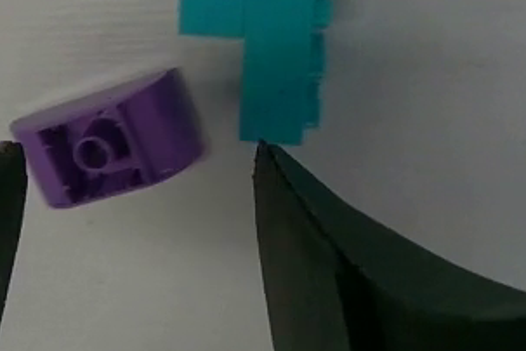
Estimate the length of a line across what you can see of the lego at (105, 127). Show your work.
Actual size ≈ 3.6 cm
Edges: (93, 92), (127, 190)
Size in pixels = √((127 - 93)² + (190 - 92)²) = 104 px
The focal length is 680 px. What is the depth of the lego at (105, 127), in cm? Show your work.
Depth = focal length × actual size / size in pixels = 680 × 3.6 / 104 = 23.5 cm
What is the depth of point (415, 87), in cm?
22.4
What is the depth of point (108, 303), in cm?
27.8
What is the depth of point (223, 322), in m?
0.271
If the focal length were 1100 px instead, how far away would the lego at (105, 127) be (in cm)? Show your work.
Depth = focal length × actual size / size in pixels = 1100 × 3.6 / 104 = 38.1 cm
